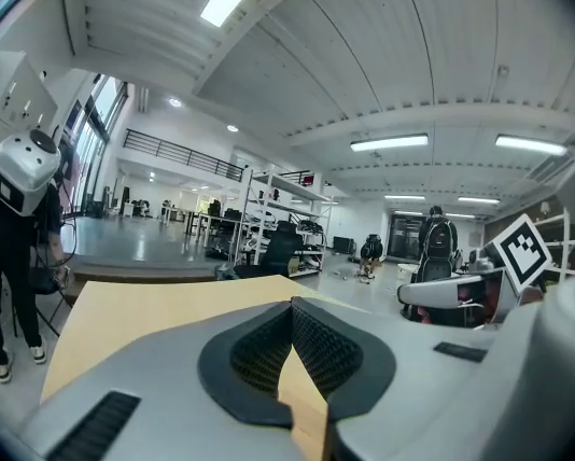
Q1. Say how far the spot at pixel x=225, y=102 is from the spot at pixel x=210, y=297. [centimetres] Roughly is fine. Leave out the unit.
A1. 275

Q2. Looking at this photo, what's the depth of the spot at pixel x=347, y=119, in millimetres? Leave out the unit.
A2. 2093

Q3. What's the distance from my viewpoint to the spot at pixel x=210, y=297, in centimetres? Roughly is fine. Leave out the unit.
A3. 59

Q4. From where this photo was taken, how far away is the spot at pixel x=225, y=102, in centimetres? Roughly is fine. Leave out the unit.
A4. 203

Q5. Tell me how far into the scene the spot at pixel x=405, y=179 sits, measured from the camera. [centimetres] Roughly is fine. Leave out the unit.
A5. 375

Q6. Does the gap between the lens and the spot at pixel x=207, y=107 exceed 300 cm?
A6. No

